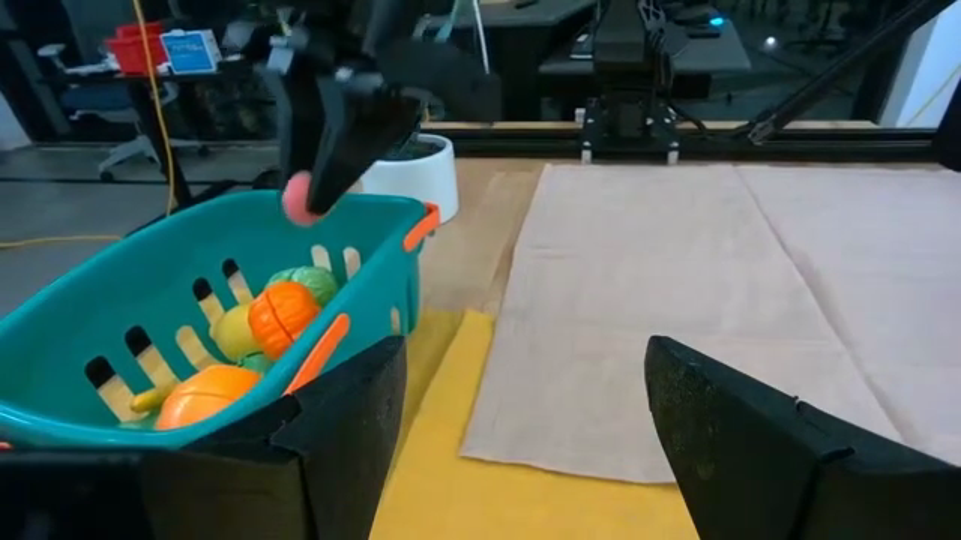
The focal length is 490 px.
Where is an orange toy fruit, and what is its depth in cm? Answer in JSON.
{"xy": [286, 308], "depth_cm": 28.4}
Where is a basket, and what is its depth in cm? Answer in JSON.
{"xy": [125, 293], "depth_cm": 27.6}
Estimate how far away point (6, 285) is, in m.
2.10
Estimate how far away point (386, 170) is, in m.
0.46
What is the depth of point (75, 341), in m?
0.25
